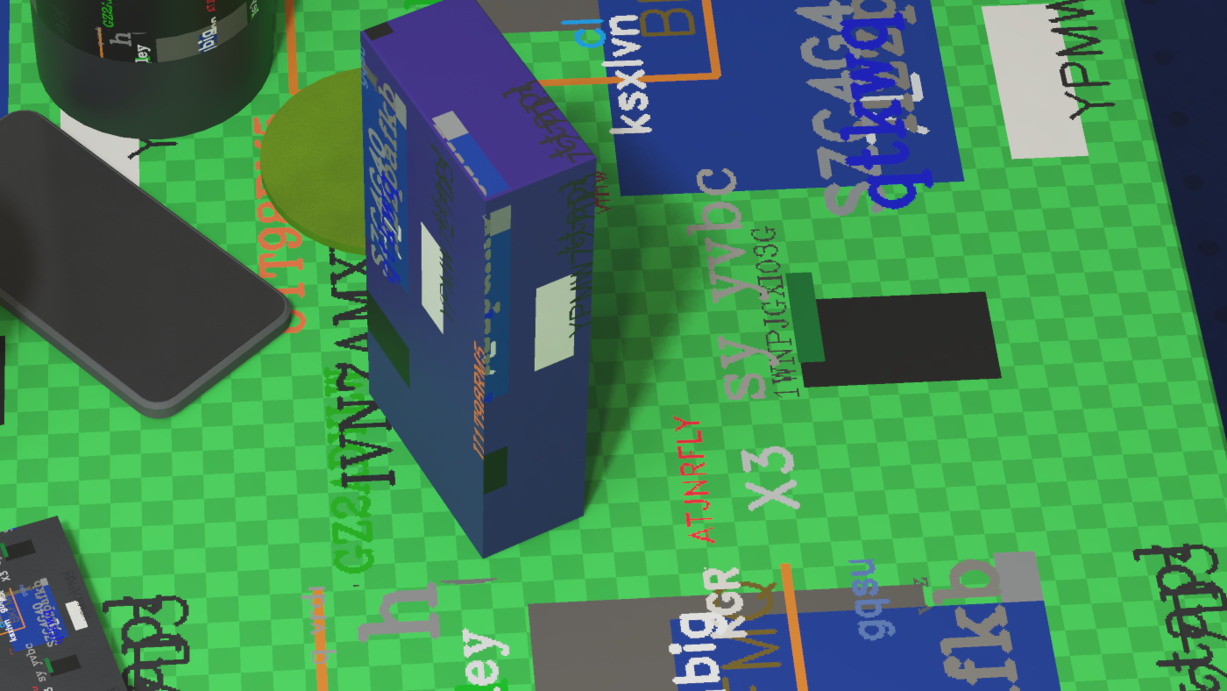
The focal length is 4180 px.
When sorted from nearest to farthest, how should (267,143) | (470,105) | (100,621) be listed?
(470,105)
(100,621)
(267,143)

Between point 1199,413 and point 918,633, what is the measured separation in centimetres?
14.2

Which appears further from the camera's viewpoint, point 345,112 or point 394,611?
point 345,112

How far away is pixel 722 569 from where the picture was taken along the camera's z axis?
140.9 cm

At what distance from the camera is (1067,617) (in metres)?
1.400

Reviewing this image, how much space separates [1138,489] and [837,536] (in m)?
0.107

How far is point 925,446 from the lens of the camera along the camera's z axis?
4.745 feet

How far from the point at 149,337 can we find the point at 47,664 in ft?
0.481

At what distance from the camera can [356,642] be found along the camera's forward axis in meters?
1.385

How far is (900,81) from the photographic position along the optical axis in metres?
1.561

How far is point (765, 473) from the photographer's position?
4.713 feet

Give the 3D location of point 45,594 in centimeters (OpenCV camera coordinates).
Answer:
(-18.7, 8.2, 137.8)

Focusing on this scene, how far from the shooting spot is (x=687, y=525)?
4.661ft

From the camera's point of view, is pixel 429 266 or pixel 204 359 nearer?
pixel 429 266

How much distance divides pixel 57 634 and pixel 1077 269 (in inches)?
15.46

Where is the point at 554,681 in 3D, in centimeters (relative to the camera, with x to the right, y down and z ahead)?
(-1.9, 11.1, 137.7)

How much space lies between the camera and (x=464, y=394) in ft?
4.461
